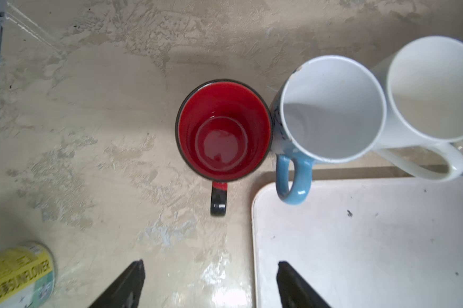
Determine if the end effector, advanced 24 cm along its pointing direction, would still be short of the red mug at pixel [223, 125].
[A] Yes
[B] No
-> B
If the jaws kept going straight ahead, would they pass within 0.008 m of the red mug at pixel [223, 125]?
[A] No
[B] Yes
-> A
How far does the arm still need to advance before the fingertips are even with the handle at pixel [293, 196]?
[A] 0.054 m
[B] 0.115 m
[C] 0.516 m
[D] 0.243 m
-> A
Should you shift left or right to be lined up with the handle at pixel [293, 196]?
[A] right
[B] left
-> A
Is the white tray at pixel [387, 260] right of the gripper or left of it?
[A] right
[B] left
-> A
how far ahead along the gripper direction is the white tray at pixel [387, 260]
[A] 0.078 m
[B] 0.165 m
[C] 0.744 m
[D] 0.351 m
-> A
